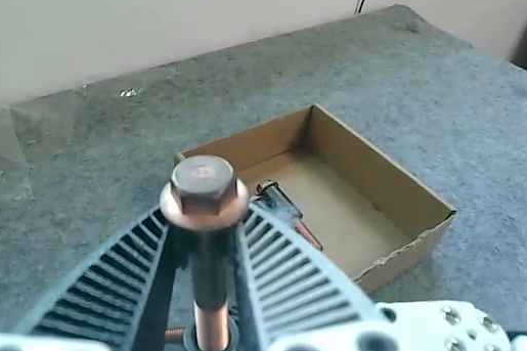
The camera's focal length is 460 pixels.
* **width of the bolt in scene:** 1.6 centimetres.
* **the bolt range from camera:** 10.9 centimetres.
